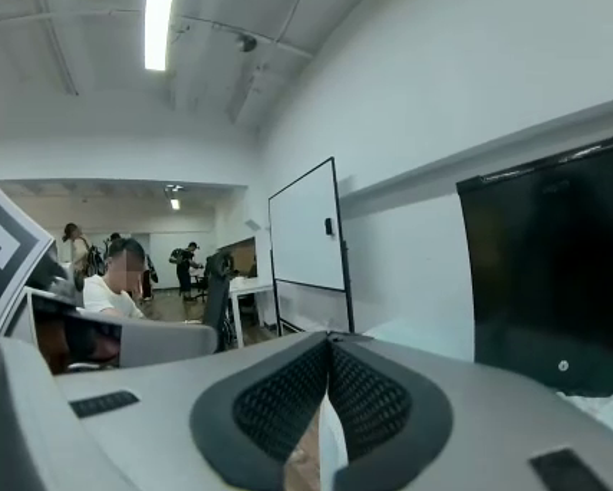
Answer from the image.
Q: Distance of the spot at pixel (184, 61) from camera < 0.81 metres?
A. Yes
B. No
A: B
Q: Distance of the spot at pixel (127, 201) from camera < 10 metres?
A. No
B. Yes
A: B
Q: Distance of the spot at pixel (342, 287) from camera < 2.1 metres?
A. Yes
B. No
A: A
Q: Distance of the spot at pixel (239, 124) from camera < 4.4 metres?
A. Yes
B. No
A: A
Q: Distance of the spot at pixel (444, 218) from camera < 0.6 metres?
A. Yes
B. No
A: B
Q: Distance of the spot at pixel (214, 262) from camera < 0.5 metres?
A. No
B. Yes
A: A
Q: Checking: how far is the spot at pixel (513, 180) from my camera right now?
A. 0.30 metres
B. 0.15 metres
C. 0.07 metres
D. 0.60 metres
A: A
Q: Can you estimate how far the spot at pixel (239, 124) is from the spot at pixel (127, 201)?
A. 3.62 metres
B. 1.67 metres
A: A
